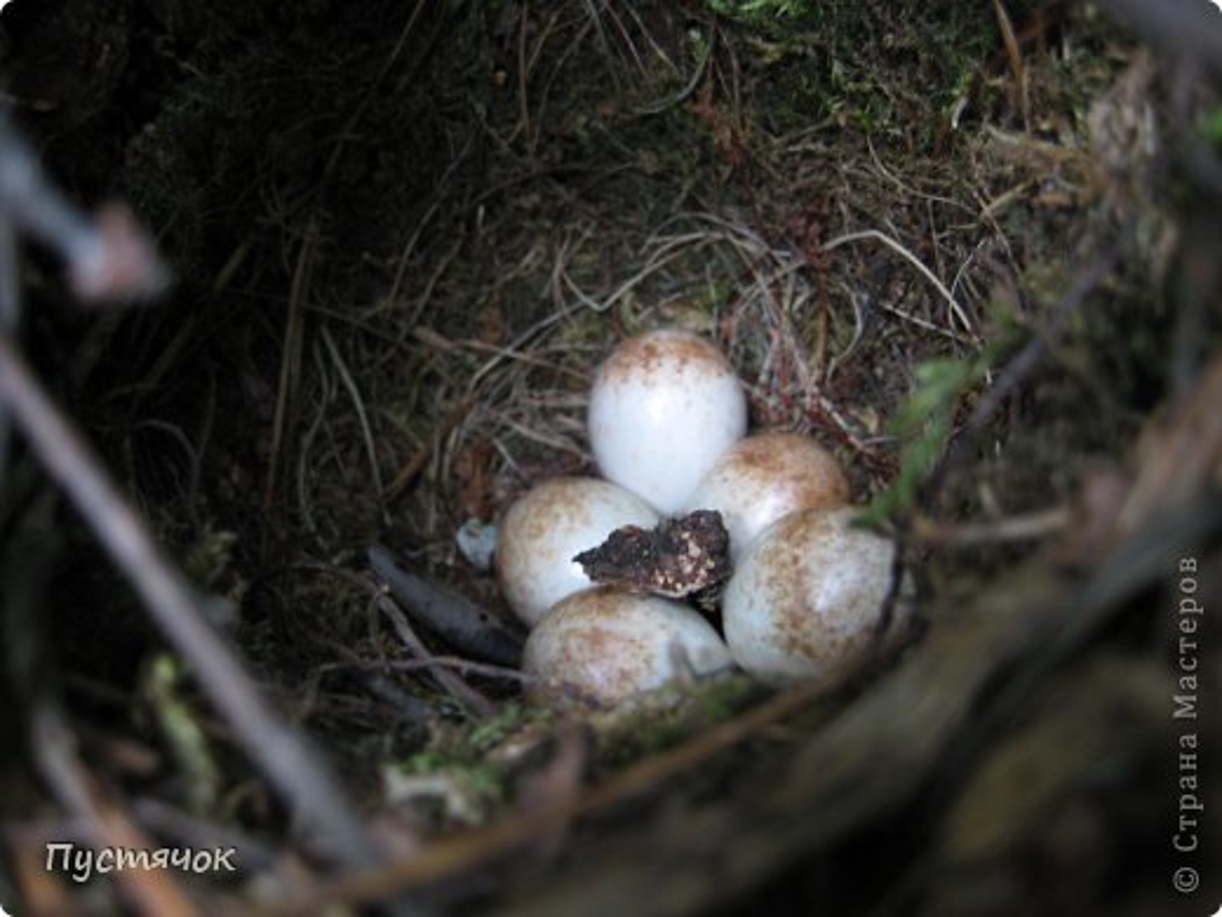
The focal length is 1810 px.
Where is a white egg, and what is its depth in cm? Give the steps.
Location: (619, 647)
Edge pixels: (522, 654), (720, 640)
Apparent size = √((720 - 522)² + (654 - 640)²) = 198 px
Physical size ≈ 1.7 cm
Distance from the camera = focal length · physical size / apparent size = 1810 · 1.7 / 198 = 15.5 cm
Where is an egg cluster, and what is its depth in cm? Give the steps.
Location: (670, 476)
Edge pixels: (520, 499), (891, 579)
Apparent size = √((891 - 520)² + (579 - 499)²) = 380 px
Physical size ≈ 3.5 cm
Distance from the camera = focal length · physical size / apparent size = 1810 · 3.5 / 380 = 16.7 cm
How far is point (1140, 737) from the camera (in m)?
0.10
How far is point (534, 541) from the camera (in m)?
0.17
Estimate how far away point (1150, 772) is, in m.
0.10
